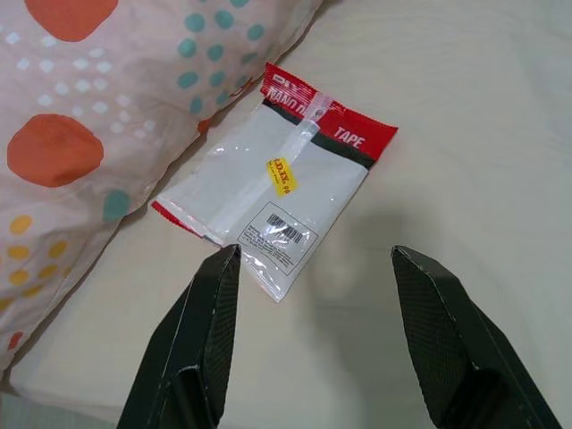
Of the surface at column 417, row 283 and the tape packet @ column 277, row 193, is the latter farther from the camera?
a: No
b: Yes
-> b
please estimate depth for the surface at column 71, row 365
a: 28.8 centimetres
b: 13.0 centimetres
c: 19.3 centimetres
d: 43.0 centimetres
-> a
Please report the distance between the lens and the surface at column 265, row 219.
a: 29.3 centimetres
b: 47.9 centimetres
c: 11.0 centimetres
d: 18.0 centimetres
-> a
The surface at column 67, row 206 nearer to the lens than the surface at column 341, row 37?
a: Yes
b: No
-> a
